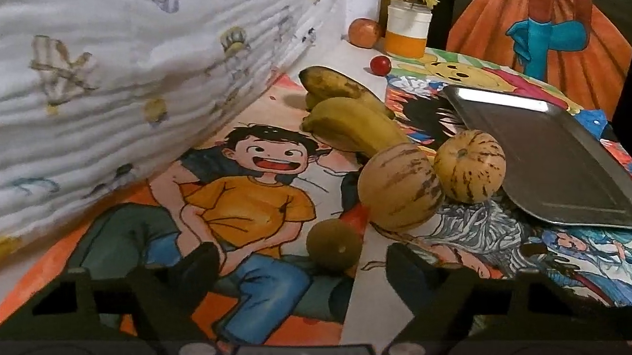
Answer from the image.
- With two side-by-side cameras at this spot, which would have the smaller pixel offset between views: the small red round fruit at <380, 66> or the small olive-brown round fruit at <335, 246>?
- The small red round fruit.
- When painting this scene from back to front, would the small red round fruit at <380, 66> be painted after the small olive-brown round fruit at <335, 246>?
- No.
